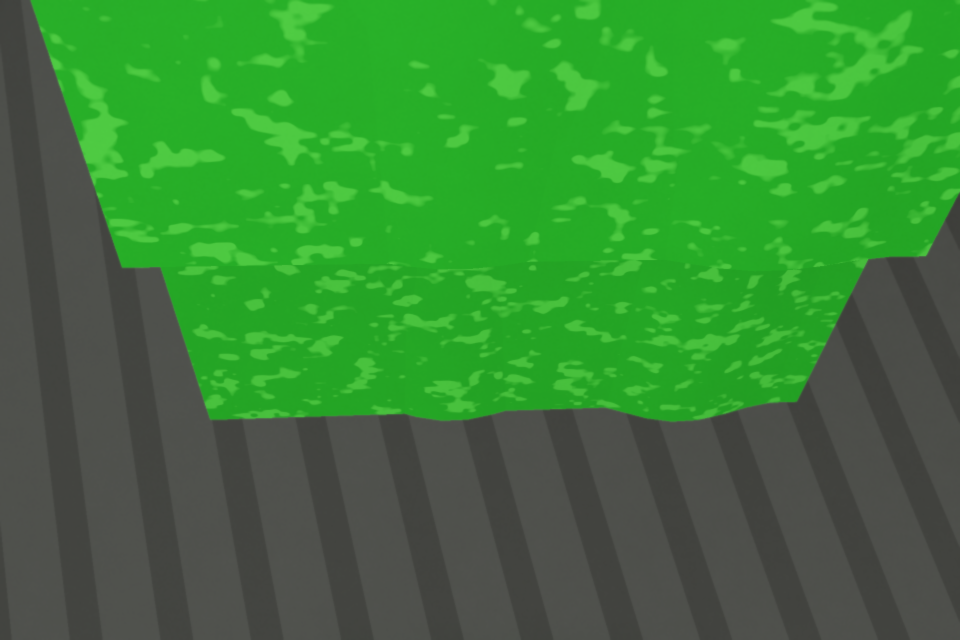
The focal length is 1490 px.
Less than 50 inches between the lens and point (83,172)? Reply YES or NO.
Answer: YES.
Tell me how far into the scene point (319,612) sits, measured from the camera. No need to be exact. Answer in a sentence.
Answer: Along the camera's viewing axis, point (319,612) is 22 inches out.
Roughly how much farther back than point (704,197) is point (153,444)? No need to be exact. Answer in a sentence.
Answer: Relative to point (704,197), point (153,444) is further back by 12 inches.
